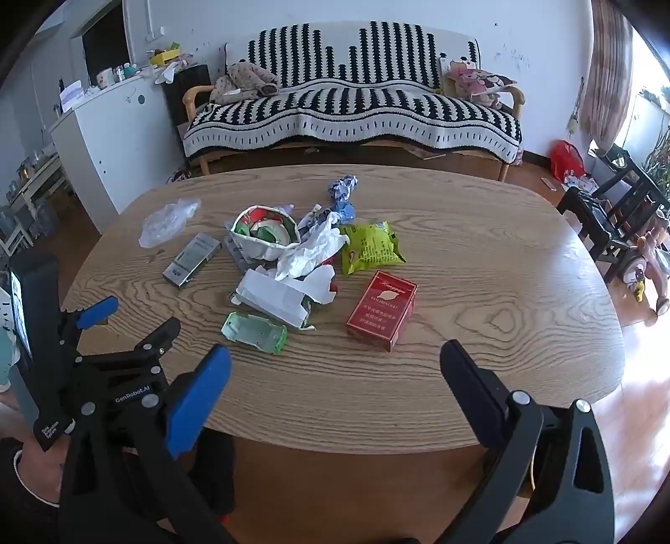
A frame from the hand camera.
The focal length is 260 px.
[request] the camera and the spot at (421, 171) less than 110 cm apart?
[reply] yes
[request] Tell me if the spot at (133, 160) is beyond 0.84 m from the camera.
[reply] yes
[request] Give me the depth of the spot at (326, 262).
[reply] About 34.3 cm from the camera.
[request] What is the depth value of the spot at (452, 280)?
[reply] The spot at (452, 280) sits about 33.9 cm away.
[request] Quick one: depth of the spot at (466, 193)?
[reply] About 48.0 cm from the camera.
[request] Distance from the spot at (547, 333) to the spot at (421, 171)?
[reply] Somewhere around 43.0 cm.
